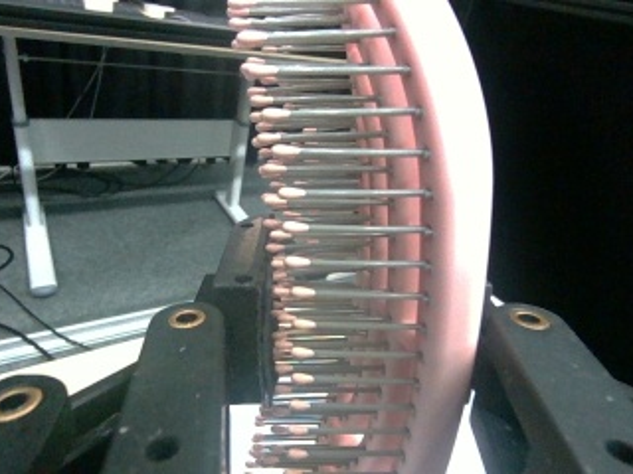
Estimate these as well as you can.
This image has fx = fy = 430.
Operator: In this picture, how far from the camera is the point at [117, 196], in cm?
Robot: 173.4 cm
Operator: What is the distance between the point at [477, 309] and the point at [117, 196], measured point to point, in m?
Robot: 1.876 m
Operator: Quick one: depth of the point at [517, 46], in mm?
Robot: 1112 mm
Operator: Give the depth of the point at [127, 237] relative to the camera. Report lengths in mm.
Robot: 1516 mm
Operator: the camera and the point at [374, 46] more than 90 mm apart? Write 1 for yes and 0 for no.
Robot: 0
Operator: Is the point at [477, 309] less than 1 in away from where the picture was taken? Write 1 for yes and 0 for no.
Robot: 0
